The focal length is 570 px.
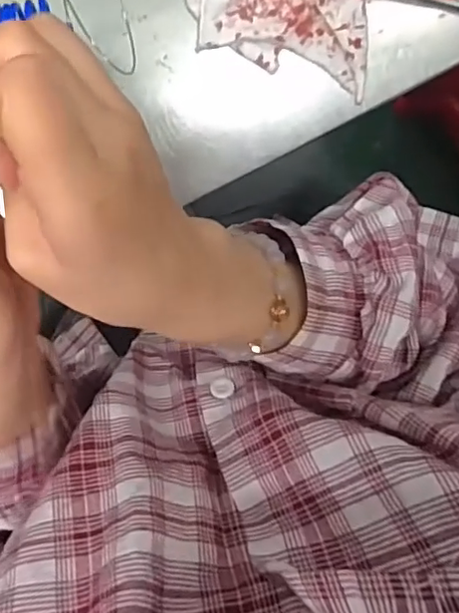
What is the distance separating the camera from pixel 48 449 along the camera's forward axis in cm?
30.6

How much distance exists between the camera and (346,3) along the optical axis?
0.352m

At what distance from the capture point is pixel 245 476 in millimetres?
279

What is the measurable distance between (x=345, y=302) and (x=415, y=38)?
0.195 meters

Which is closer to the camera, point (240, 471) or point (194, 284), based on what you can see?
point (194, 284)

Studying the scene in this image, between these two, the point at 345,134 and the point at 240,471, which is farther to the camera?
the point at 345,134

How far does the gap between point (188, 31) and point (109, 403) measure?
0.241 meters

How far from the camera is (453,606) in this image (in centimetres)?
18.7

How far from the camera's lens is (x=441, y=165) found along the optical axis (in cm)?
105.3

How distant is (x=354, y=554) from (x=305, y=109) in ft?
0.855

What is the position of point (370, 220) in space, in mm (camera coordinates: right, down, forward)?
(72, -47, 313)

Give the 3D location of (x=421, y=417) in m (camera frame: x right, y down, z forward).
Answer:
(0.080, 0.045, 0.271)

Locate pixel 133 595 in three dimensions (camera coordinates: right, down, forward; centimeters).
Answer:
(-3.8, 10.8, 22.8)

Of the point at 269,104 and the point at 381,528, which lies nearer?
the point at 381,528

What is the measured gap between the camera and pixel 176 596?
0.796 feet

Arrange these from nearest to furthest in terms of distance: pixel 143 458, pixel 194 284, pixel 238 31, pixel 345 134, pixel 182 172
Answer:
1. pixel 194 284
2. pixel 143 458
3. pixel 238 31
4. pixel 182 172
5. pixel 345 134

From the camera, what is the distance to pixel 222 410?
0.300 metres

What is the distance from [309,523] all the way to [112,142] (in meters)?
0.181

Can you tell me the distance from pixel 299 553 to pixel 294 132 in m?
0.249

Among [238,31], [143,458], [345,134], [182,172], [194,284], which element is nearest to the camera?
[194,284]

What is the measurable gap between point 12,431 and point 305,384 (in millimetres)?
149

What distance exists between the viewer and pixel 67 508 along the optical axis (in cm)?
25.7

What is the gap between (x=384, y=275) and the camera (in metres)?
0.298
